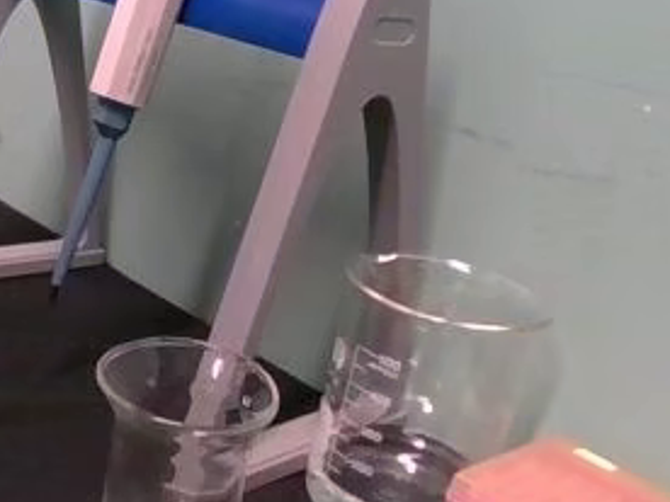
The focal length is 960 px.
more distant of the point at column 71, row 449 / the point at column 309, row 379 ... The point at column 309, row 379.
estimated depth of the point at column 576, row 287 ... 0.474 metres.
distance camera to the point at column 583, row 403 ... 0.476 metres.
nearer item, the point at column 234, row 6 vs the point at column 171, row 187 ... The point at column 234, row 6.
